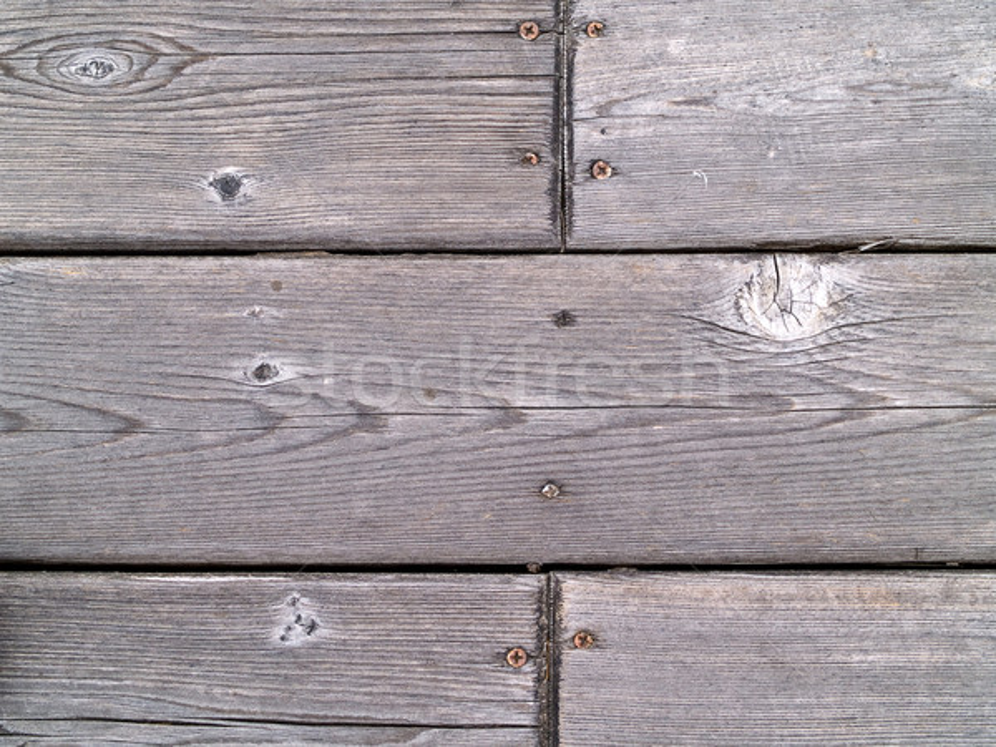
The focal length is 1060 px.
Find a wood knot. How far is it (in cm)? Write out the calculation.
Location: (789, 299)
Endpoints: (736, 301), (844, 297)
Apparent size = √((844 - 736)² + (301 - 297)²) = 108 px
Real size ≈ 5.0 cm
Distance from the camera = focal length × real size / apparent size = 1060 × 5.0 / 108 = 49.1 cm
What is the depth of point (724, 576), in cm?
49.1
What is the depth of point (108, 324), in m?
0.497
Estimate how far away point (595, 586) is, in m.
0.490
